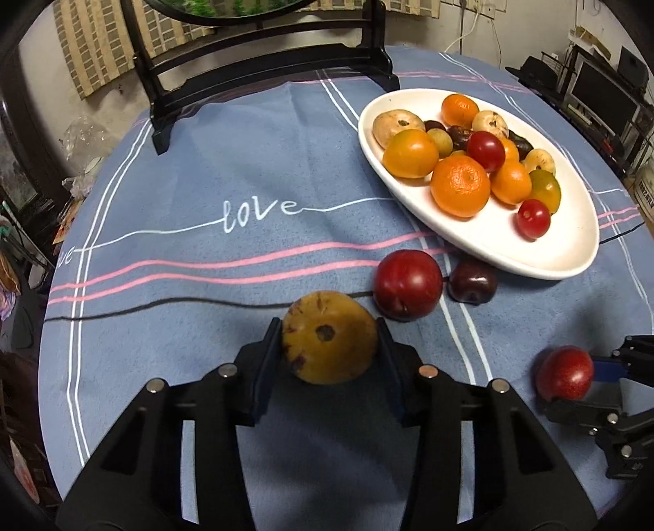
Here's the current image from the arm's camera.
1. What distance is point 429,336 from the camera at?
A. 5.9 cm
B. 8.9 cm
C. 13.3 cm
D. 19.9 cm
C
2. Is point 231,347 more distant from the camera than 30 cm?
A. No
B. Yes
A
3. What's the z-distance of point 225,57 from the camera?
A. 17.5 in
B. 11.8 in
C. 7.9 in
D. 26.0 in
D
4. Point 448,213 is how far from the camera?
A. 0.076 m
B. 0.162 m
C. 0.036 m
B
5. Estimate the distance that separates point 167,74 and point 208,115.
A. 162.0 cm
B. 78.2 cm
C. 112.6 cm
B
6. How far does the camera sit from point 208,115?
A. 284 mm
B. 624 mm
A
